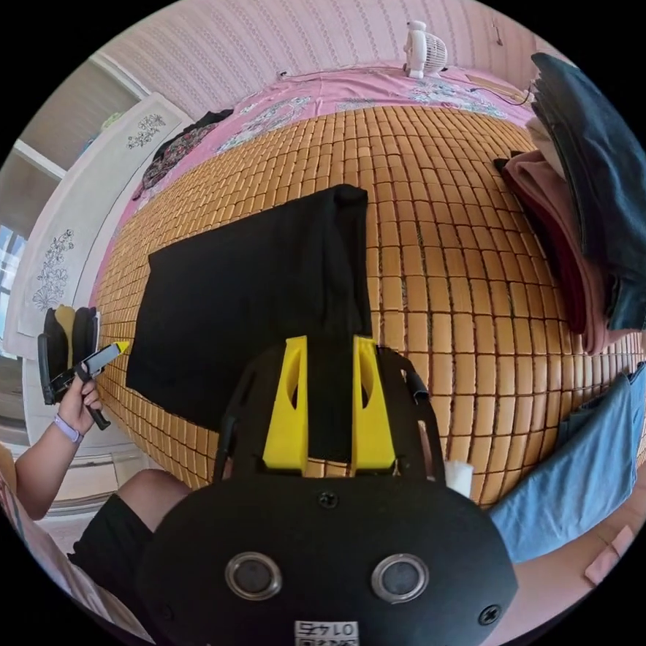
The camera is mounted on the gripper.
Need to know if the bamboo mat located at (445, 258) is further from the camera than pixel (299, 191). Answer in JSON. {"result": false}
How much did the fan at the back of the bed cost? The photo can't show what the fan cost.
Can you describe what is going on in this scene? A gripper is held over a piece of dark clothing laid on a mat of small tiles on a bed, with piles of other clothes to the right. On the left, a person is holding another gripper device. A fan stands by the patterned pink wall at the back.
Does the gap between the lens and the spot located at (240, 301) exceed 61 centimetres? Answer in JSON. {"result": false}
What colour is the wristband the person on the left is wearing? Light purple
